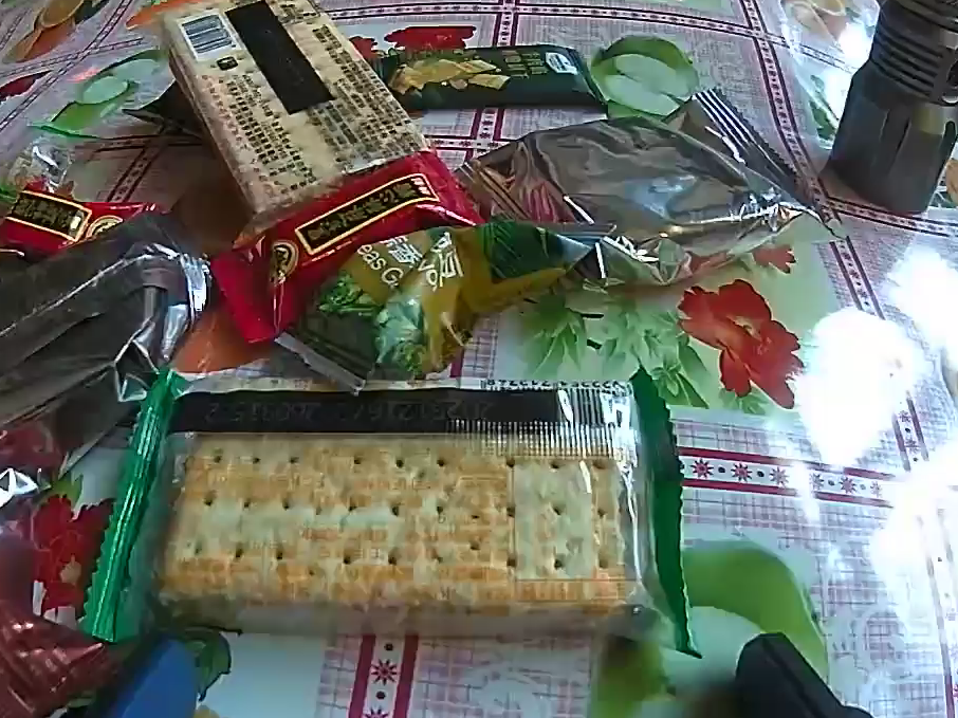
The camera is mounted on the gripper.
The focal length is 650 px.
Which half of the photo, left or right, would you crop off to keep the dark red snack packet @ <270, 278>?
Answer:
Right
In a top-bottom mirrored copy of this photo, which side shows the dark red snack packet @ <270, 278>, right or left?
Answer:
Left
